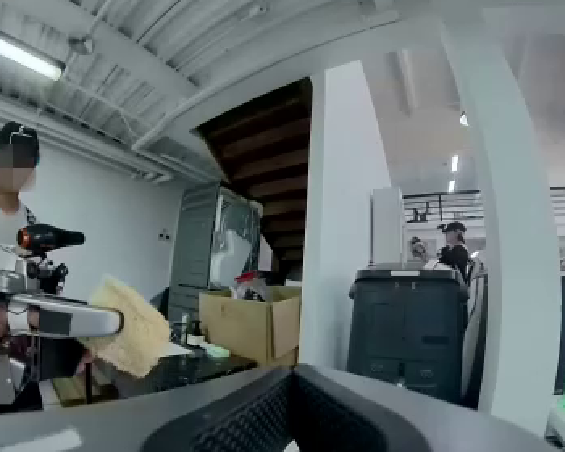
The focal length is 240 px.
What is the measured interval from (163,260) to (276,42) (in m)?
3.171

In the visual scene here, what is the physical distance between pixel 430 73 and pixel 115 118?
4558mm

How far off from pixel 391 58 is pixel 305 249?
11.788ft

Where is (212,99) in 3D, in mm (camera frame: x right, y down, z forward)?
(-594, -1074, 1939)

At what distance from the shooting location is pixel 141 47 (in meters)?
1.597

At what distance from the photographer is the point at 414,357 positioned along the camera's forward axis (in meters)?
0.925

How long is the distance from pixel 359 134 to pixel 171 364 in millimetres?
2272

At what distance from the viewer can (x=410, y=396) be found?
2.62 inches

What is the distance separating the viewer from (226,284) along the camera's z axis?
183.8 centimetres

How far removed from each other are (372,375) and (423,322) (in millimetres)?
361

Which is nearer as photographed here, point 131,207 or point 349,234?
point 349,234

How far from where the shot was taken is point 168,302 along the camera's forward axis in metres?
2.119

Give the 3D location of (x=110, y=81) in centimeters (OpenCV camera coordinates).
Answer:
(-165.8, -142.4, 194.8)

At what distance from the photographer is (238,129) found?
242.2 centimetres

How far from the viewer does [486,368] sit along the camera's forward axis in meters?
0.655

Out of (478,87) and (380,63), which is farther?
(380,63)

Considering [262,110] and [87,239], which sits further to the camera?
[87,239]

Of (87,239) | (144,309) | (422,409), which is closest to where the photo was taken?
(422,409)

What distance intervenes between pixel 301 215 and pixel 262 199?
0.513 metres

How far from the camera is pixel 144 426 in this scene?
0.051 meters

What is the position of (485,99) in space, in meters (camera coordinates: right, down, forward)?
(0.801, -0.536, 0.754)

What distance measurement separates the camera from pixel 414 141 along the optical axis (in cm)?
487.9

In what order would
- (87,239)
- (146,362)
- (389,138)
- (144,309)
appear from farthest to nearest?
(389,138)
(87,239)
(144,309)
(146,362)
